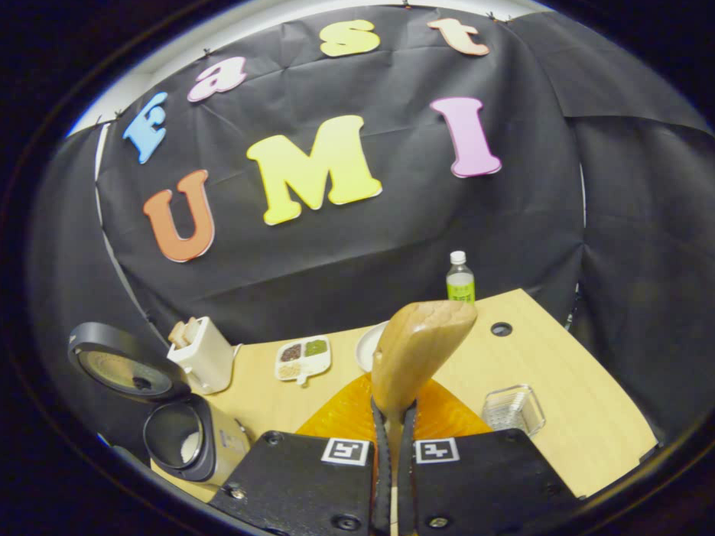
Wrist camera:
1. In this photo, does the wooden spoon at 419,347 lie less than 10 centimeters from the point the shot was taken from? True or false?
True
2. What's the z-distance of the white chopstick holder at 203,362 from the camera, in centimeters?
About 47.7 centimeters
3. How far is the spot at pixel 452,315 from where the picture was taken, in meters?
About 0.078 meters
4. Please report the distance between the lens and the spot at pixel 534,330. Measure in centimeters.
About 44.5 centimeters
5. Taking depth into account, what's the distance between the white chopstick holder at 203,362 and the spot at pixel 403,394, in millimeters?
About 604 millimeters
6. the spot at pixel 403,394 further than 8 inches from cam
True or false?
False
